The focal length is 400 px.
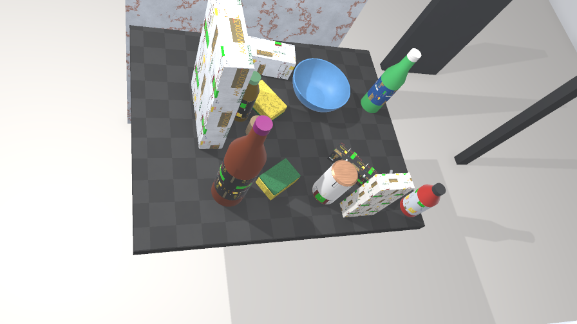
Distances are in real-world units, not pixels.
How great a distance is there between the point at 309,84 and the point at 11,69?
52.57 inches

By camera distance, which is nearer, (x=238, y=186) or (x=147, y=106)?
(x=238, y=186)

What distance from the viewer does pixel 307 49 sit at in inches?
47.46

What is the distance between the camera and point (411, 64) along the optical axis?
1.01 metres

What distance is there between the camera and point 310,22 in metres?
1.37

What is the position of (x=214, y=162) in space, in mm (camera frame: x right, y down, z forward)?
(-173, 1, 940)

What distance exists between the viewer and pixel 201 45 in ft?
2.86

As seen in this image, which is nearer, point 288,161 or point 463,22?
point 288,161

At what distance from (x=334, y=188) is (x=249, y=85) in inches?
11.80

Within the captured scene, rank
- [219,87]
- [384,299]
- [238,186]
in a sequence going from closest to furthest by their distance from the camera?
[219,87], [238,186], [384,299]

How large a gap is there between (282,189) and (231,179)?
175 mm

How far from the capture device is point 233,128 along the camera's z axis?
3.274ft

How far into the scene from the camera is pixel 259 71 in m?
1.09

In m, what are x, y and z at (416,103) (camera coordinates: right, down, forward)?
(0.769, -0.353, 2.404)

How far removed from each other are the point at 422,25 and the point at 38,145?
74.27 inches

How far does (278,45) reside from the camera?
1075 mm

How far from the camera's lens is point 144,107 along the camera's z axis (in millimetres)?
943
